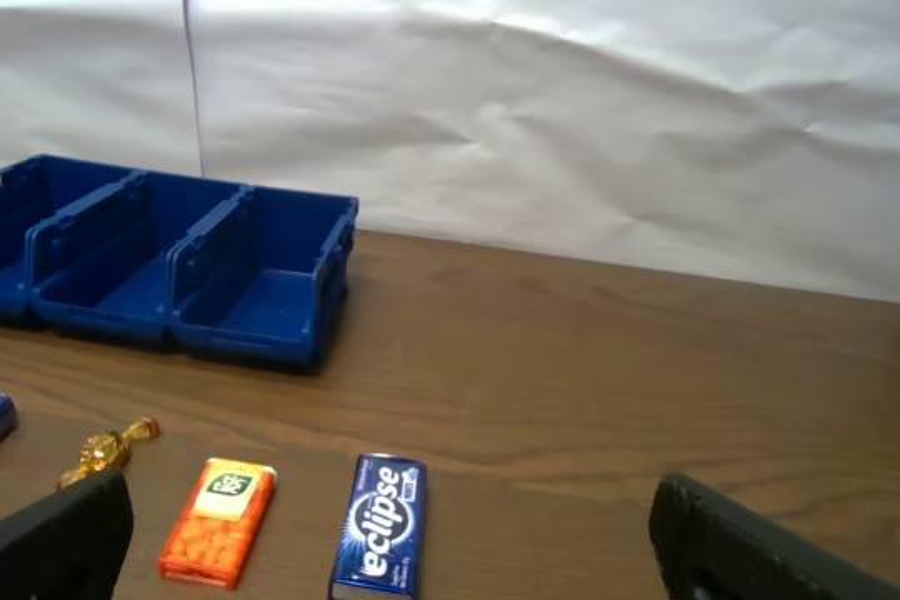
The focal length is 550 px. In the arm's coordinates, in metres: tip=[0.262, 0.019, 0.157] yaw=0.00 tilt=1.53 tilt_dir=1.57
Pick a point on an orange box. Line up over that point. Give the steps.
Orange box: at (212, 534)
Spot straight below the gripper: below the image
Offset right in the image ≈ -0.077 m
Offset up in the image ≈ 0.096 m
Image right, in the arm's axes = (cos(yaw), sin(yaw)) = (cos(0.00), sin(0.00)) = (1.000, 0.000)
Image up, in the arm's axes = (-sin(yaw), cos(yaw)) = (0.000, 1.000)
Move = offset right × image right + offset up × image up = -0.077 × (1.000, 0.000) + 0.096 × (0.000, 1.000) = (-0.077, 0.096) m
Goal = tip + move = (0.262, 0.019) + (-0.077, 0.096) = (0.185, 0.115) m
Distance to move = √((-0.077)² + 0.096²) = 0.123 m
Lined up before the move (within 0.02 m)? 0.123 ≥ 0.02, so no
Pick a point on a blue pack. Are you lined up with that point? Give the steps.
Blue pack: at (375, 565)
Spot straight below the gripper: below the image
Offset right in the image ≈ 0.002 m
Offset up in the image ≈ 0.078 m
Image right, in the arm's axes = (cos(yaw), sin(yaw)) = (cos(0.00), sin(0.00)) = (1.000, 0.000)
Image up, in the arm's axes = (-sin(yaw), cos(yaw)) = (0.000, 1.000)
Move = offset right × image right + offset up × image up = 0.002 × (1.000, 0.000) + 0.078 × (0.000, 1.000) = (0.002, 0.078) m
Goal = tip + move = (0.262, 0.019) + (0.002, 0.078) = (0.264, 0.097) m
Distance to move = √(0.002² + 0.078²) = 0.078 m
Lined up (within 0.02 m)? 0.078 ≥ 0.02, so no
